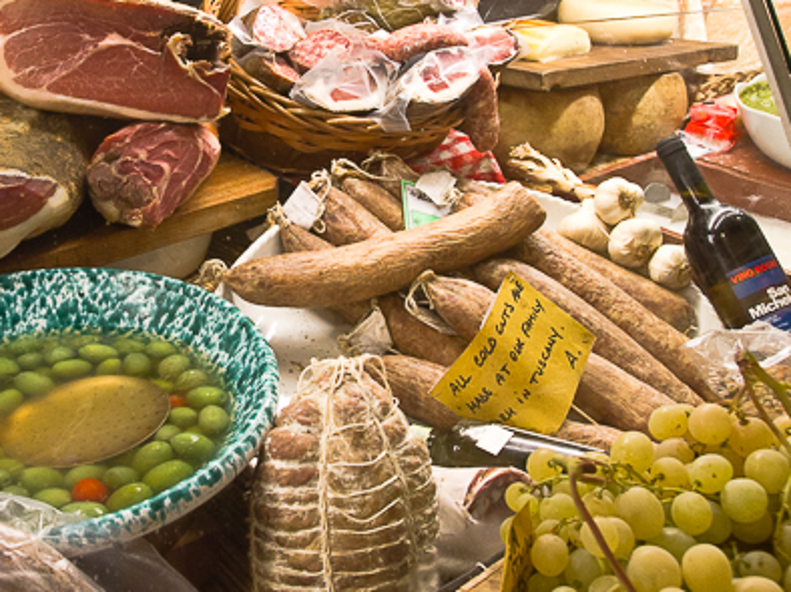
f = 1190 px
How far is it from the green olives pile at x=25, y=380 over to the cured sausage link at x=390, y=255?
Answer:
35.7 cm
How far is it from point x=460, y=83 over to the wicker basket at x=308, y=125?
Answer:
16.4 cm
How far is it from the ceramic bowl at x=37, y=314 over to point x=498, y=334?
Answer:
38.1 cm
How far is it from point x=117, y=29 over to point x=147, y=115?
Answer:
8.7 cm
